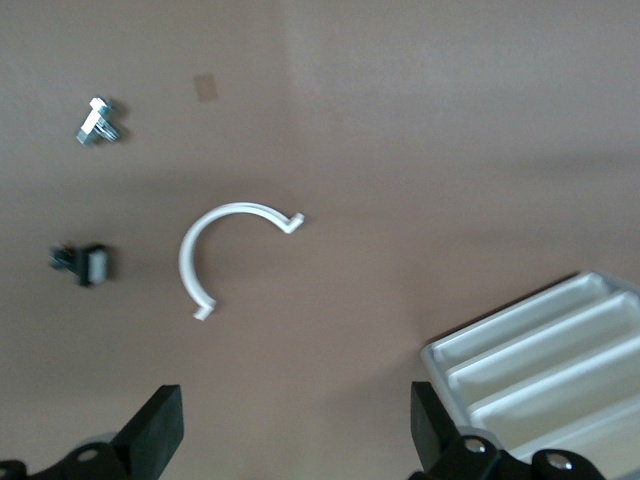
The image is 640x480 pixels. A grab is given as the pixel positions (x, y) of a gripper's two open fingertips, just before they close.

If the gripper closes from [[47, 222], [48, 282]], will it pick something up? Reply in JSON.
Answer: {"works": false, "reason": "slips"}

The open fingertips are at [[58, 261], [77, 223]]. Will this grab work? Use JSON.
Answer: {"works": false, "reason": "finger_hits_object"}

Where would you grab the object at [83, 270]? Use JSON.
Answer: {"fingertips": [[78, 289], [82, 230]]}

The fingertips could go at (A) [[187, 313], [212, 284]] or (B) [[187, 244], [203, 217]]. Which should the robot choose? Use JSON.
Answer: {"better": "A", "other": "too_narrow"}

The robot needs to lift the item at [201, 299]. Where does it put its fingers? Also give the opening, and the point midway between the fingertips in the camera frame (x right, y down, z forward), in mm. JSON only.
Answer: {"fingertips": [[193, 213], [212, 230]], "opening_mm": 33, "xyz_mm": [-157, -29, 506]}

